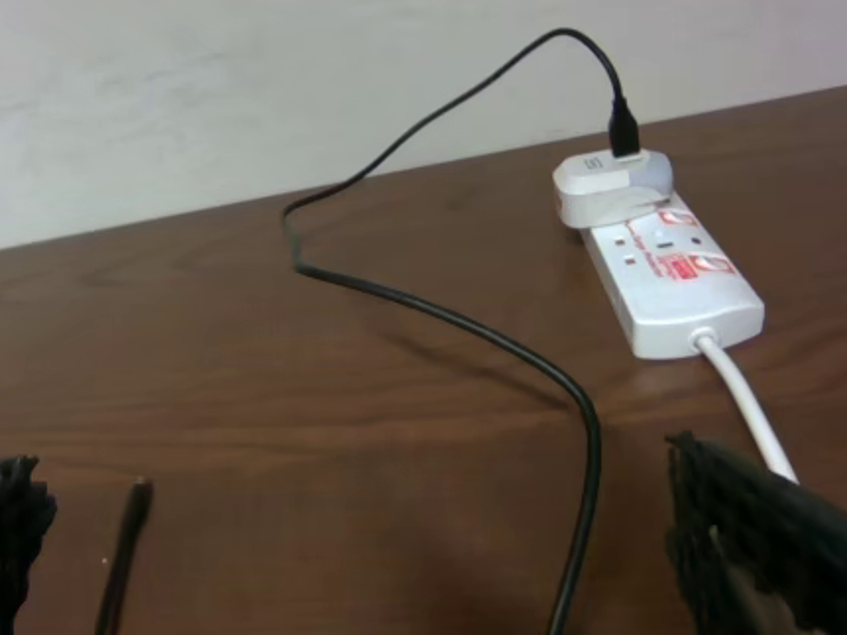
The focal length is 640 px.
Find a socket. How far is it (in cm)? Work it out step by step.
Position in the image: (675, 284)
Opposite edges: (614, 306), (728, 258)
Size in pixels = √((728 - 614)² + (306 - 258)²) = 124 px
Real size ≈ 7.0 cm
Distance = focal length × real size / size in pixels = 640 × 7.0 / 124 = 36.1 cm
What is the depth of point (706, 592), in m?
0.088
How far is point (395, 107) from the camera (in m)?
0.587
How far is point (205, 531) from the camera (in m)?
0.308
